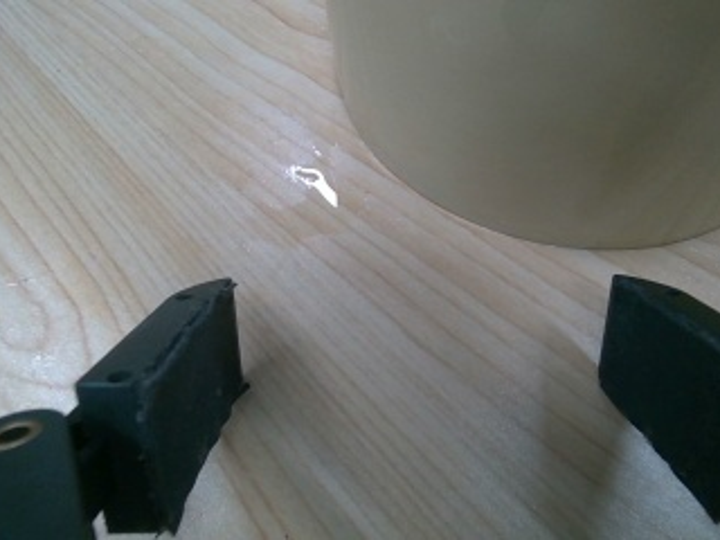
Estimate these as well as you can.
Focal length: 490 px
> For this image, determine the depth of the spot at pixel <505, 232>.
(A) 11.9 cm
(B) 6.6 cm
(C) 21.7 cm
(A) 11.9 cm
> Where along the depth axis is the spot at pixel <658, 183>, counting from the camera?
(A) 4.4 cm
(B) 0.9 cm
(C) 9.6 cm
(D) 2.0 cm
(C) 9.6 cm
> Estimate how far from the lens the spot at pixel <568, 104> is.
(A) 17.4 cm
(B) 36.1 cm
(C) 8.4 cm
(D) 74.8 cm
(C) 8.4 cm
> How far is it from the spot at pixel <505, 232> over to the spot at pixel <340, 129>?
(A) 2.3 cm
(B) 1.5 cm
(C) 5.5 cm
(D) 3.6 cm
(C) 5.5 cm
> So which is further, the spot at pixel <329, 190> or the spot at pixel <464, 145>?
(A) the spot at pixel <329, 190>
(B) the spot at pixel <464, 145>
(A) the spot at pixel <329, 190>
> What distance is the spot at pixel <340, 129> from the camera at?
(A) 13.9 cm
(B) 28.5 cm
(A) 13.9 cm
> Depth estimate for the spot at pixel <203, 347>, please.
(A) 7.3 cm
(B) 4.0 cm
(A) 7.3 cm
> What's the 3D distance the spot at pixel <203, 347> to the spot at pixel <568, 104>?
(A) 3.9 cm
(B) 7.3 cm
(B) 7.3 cm
